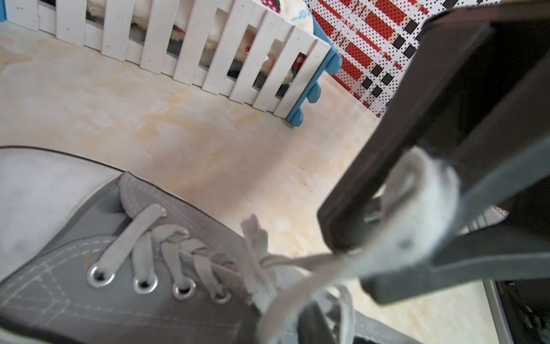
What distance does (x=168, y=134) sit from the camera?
0.723 feet

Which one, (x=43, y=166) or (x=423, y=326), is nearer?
(x=43, y=166)

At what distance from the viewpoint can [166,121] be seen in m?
0.228

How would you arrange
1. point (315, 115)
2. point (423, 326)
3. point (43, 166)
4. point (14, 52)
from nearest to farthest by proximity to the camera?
point (43, 166) → point (14, 52) → point (423, 326) → point (315, 115)

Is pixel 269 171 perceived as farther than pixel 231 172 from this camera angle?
Yes

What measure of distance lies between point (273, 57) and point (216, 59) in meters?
0.062

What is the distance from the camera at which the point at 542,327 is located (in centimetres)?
31.6

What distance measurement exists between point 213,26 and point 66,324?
0.237 metres

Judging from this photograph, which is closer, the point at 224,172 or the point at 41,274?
the point at 41,274

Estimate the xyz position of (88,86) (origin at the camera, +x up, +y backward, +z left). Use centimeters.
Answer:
(6.4, -20.8, 15.0)

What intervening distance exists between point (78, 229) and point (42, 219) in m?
0.013

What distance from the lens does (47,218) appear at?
10.4 cm

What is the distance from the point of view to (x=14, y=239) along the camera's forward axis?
0.317ft

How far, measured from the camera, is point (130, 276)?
106mm

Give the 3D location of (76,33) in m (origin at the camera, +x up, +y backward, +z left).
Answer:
(0.112, -0.224, 0.171)

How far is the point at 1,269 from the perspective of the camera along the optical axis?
9.2 centimetres

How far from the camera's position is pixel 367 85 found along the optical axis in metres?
0.617

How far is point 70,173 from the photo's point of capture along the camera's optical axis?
0.121 m

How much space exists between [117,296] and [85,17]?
226 millimetres

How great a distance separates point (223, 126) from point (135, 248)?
0.569ft

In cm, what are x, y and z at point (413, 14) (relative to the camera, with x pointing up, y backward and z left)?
(30.8, -52.6, -29.2)

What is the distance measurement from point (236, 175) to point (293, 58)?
0.465 ft

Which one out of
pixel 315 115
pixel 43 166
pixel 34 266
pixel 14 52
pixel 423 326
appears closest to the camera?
pixel 34 266
